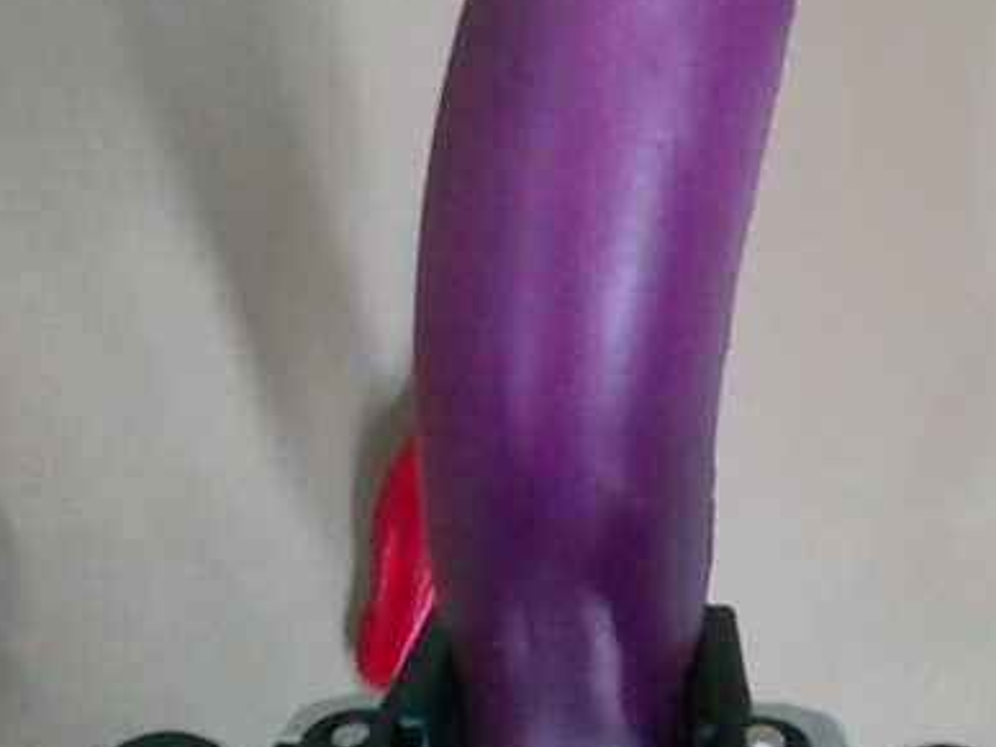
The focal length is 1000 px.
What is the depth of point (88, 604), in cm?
30.3
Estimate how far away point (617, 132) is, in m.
0.114
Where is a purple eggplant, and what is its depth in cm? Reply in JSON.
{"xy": [617, 57], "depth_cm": 11.1}
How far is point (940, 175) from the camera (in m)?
0.377
